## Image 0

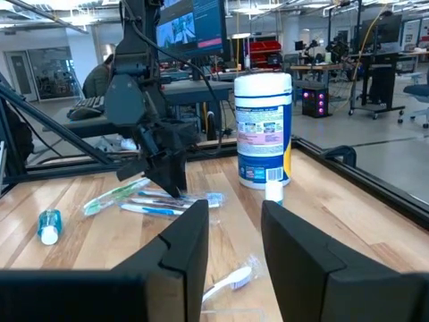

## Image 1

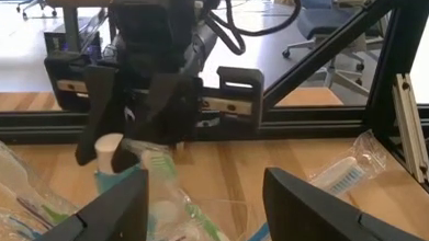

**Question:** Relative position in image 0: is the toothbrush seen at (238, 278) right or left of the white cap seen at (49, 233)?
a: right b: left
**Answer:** a

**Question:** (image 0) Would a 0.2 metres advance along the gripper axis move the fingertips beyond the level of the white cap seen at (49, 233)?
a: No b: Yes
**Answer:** a

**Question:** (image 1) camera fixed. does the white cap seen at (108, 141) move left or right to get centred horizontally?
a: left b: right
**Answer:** b

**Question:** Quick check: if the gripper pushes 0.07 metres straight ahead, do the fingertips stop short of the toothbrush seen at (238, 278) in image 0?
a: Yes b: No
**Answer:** a

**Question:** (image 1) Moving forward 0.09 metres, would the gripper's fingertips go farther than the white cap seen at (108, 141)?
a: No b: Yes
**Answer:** a

